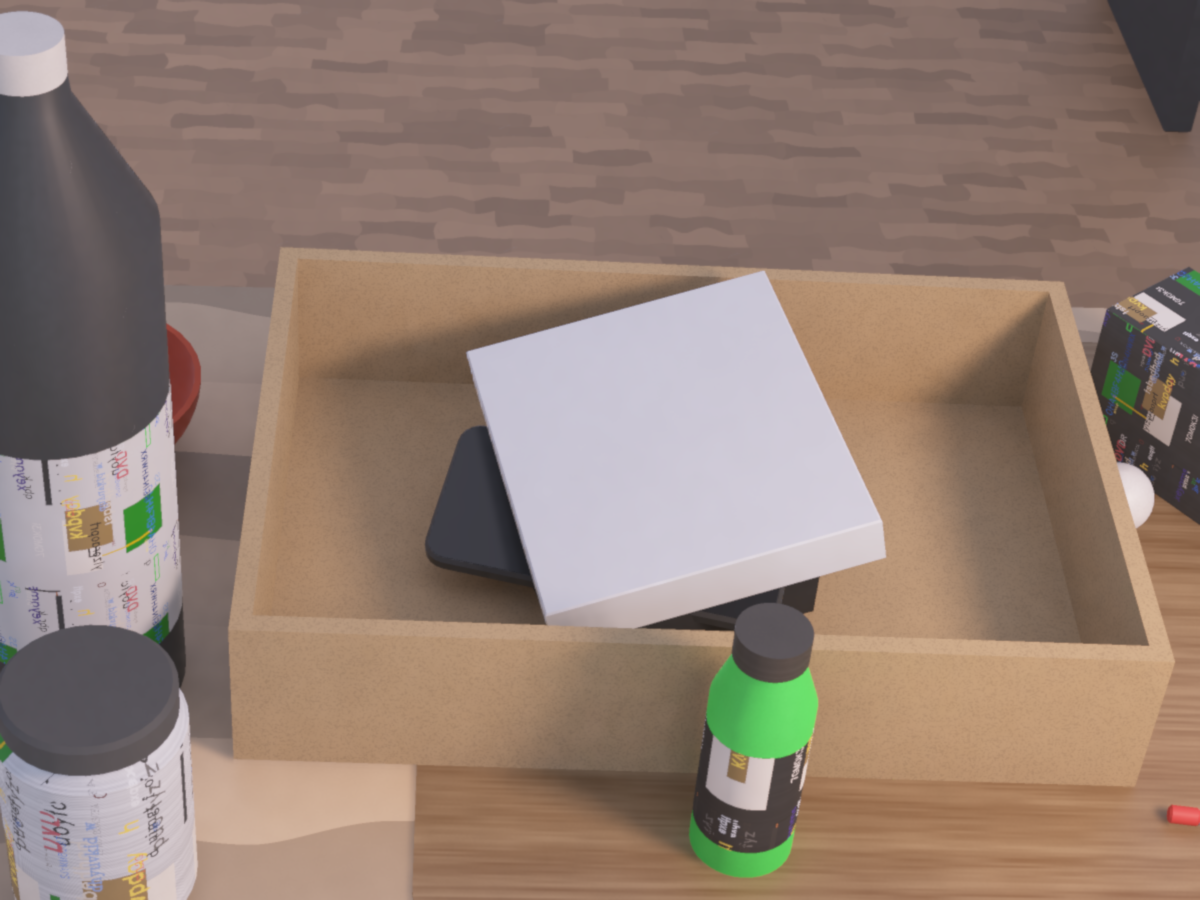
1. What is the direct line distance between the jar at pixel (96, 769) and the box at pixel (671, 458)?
0.300 m.
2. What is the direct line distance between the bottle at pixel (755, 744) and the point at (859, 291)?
0.315 m.
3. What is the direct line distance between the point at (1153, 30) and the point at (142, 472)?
2.248 m.
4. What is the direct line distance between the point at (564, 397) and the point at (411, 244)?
1.549 m.
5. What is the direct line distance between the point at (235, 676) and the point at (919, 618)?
0.315 m.
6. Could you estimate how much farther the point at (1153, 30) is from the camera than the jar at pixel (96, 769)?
2.080 m.
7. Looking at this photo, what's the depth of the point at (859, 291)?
1.145 m.
